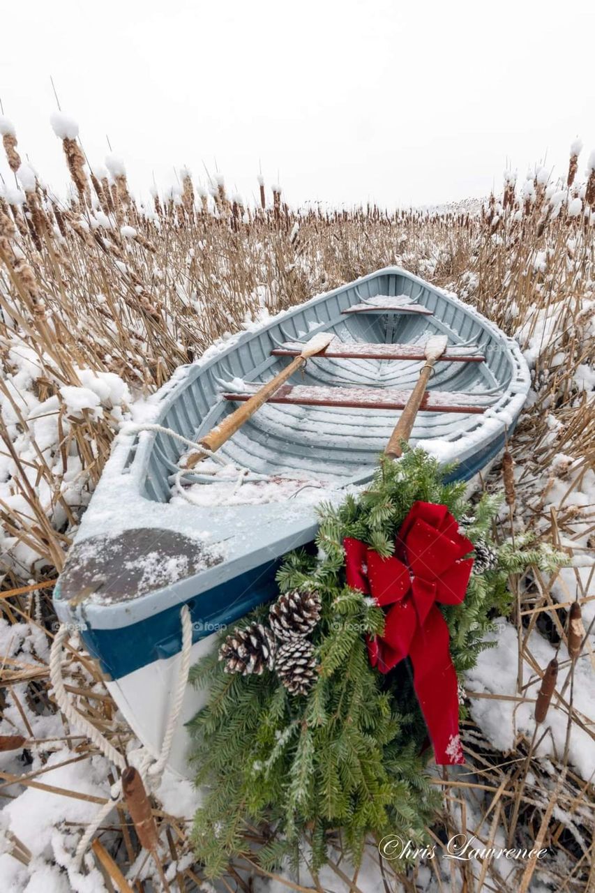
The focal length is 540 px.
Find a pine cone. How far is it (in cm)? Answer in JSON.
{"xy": [248, 650], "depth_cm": 82.6}
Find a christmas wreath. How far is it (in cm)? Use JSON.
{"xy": [351, 670], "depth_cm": 83.2}
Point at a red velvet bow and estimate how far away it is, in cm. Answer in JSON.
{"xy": [418, 611], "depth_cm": 82.9}
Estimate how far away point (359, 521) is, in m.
0.89
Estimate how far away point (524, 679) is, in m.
1.15
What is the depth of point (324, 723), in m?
0.79
